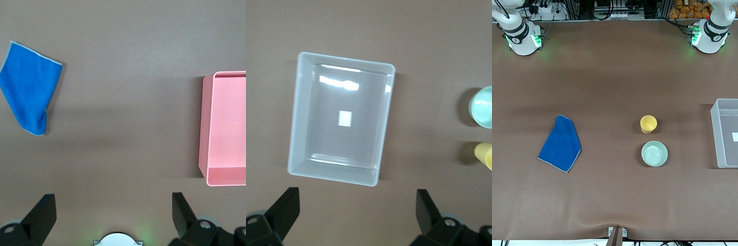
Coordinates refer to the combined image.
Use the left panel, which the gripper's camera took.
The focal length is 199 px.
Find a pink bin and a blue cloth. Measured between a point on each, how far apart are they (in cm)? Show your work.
Pink bin: pixel (203, 128), depth ≈ 59.7 cm
Blue cloth: pixel (29, 92), depth ≈ 62.1 cm
Gap in the image plane ≈ 54.8 cm
Depth gap = 62.1 - 59.7 = 2.4 cm
Distance = sqrt(gap in the image plane^2 + depth gap^2) = sqrt(54.8^2 + 2.4^2) = 54.9 cm
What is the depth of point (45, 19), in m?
0.575
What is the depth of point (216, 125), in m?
0.629
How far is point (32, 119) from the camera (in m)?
0.616
